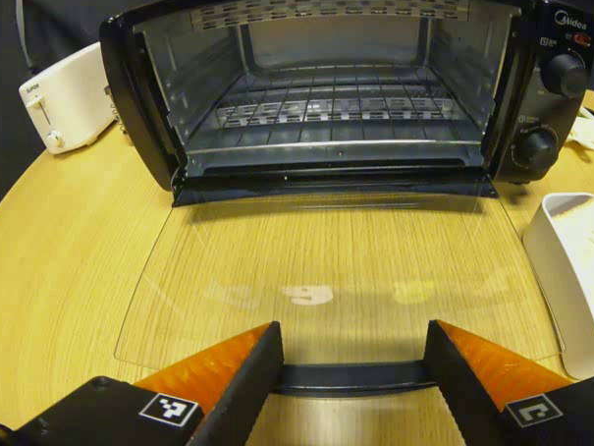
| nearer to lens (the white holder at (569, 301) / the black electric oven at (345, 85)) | white holder |
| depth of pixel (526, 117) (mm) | 157 |
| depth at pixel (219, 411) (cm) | 8.2 |
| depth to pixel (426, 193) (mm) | 219 |
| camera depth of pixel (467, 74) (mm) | 210 |
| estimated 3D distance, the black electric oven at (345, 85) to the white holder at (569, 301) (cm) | 31.5 |
